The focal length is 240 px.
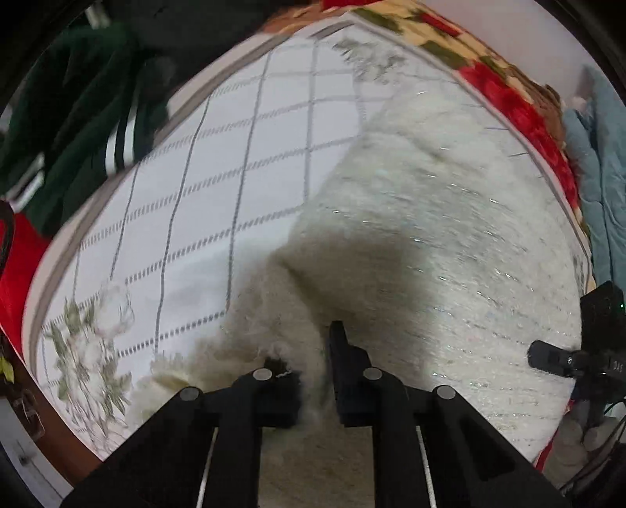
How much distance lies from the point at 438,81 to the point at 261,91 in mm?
306

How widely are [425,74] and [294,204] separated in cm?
34.7

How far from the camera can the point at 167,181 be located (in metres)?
0.188

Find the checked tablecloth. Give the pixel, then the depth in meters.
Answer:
(219, 164), 0.198 meters

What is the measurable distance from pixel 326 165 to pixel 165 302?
0.190 metres

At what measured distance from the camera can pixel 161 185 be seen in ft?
0.613

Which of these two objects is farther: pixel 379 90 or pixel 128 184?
pixel 379 90

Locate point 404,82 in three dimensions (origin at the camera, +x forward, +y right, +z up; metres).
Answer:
(0.264, 0.132, 0.270)

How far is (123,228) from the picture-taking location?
0.569 feet

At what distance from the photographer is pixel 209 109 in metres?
0.207

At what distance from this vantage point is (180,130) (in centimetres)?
19.9

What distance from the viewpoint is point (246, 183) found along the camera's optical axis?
0.199 meters

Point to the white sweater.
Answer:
(423, 250)

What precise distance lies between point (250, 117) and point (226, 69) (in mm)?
104

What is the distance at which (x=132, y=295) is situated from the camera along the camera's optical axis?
0.543ft

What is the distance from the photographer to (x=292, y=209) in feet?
0.656

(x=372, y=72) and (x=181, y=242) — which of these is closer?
(x=181, y=242)

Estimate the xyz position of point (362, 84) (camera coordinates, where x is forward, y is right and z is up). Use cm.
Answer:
(24.6, 6.1, 23.4)
